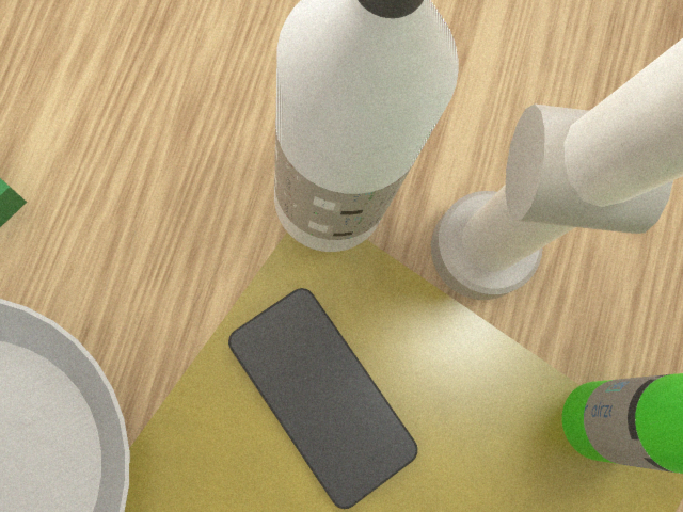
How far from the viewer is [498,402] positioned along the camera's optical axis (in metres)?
0.55

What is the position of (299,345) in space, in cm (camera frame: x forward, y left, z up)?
(53.9, 3.1, -6.6)

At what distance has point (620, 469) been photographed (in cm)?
55.1

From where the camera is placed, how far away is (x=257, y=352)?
1.756 feet

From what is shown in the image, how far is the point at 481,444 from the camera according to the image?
0.55 metres

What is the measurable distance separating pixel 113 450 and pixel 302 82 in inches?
11.88

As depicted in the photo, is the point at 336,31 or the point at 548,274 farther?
the point at 548,274

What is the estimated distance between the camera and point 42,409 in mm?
517

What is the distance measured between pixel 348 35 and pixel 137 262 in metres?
0.31

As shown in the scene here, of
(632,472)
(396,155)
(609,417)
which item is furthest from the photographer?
(632,472)

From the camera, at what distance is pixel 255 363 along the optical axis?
53.4 centimetres

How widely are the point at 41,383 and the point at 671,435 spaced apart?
0.42 meters

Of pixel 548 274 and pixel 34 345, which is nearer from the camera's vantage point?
pixel 34 345

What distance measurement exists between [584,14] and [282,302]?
0.37 metres

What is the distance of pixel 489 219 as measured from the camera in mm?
475

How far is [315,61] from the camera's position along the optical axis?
0.32m

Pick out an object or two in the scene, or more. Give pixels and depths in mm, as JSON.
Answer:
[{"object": "phone", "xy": [323, 398], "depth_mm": 533}]

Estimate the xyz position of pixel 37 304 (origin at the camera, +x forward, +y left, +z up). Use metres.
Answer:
(0.538, 0.225, -0.036)
